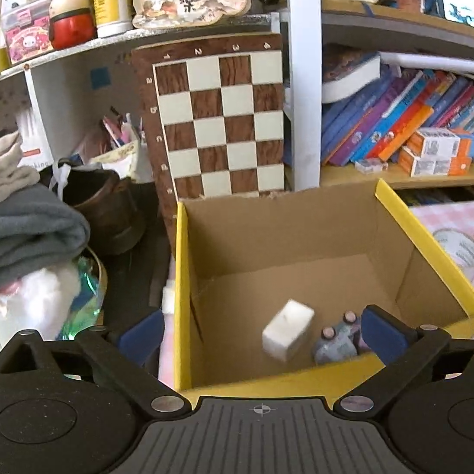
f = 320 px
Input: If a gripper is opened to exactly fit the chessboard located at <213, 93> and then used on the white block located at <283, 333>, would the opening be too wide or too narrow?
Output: Too wide
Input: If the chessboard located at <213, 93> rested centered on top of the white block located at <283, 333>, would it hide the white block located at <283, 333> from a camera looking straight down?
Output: Yes
